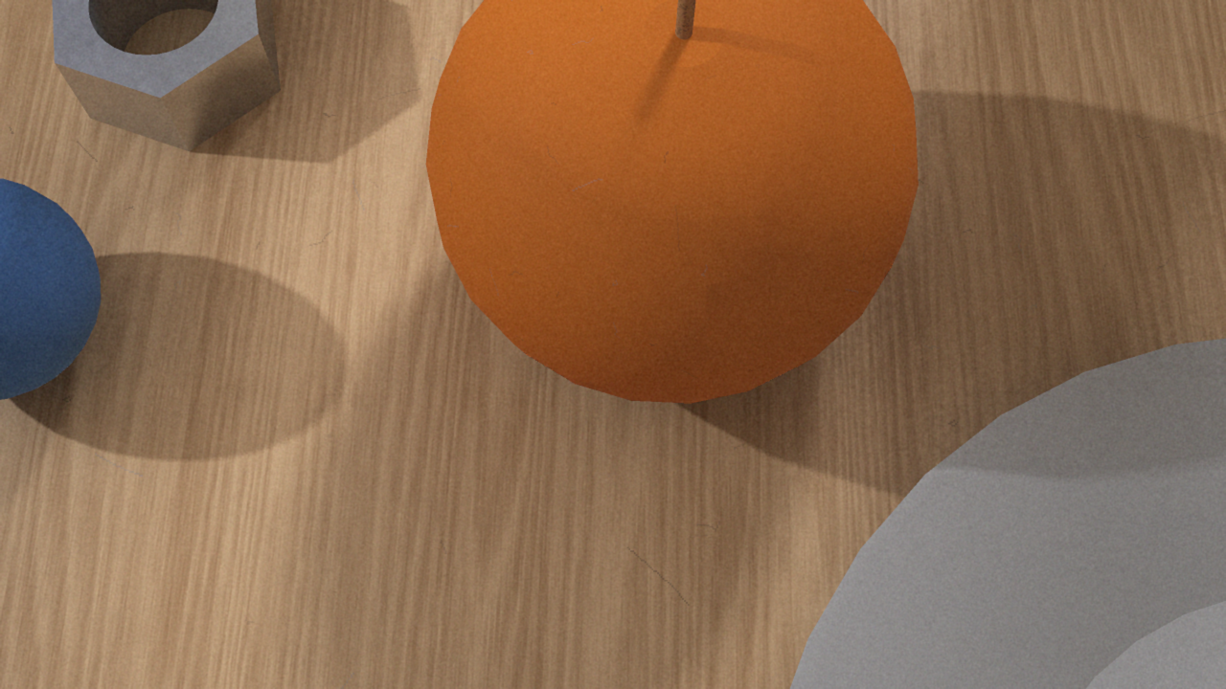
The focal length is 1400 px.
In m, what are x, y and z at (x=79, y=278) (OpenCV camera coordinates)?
(-0.093, -0.011, 0.243)

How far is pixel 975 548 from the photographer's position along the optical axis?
0.238 meters

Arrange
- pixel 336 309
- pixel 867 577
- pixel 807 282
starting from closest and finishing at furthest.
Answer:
pixel 807 282
pixel 867 577
pixel 336 309

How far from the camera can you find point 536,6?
0.693ft

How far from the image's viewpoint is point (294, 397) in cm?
26.2

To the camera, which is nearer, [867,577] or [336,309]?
[867,577]

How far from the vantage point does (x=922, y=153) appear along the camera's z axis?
11.13 inches

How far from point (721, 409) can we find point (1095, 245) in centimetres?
8.2

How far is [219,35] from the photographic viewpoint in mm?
267

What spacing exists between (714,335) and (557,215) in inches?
1.17

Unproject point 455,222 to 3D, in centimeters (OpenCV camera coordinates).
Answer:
(-2.5, -1.9, 22.1)

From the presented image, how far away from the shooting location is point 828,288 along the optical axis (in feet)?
0.697

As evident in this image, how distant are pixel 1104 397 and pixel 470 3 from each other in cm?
15.0

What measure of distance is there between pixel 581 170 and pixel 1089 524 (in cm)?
11.1

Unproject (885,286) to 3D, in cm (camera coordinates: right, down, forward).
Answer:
(5.3, -1.1, 27.2)

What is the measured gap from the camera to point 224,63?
0.267 meters

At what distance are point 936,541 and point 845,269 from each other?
0.178 ft

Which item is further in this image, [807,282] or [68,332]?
[68,332]

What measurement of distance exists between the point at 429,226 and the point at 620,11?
8.3cm

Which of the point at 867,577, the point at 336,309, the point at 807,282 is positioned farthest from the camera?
the point at 336,309

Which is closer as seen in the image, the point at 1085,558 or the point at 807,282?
the point at 807,282

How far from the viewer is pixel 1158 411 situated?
0.247 m

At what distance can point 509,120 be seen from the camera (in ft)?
0.678
